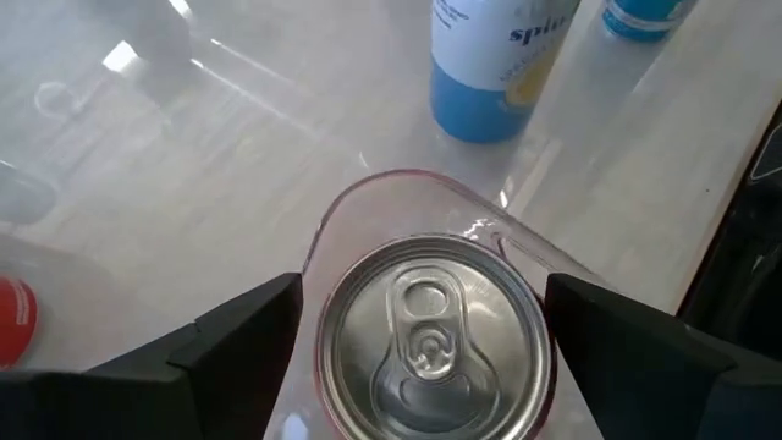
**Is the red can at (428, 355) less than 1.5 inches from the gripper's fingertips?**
Yes.

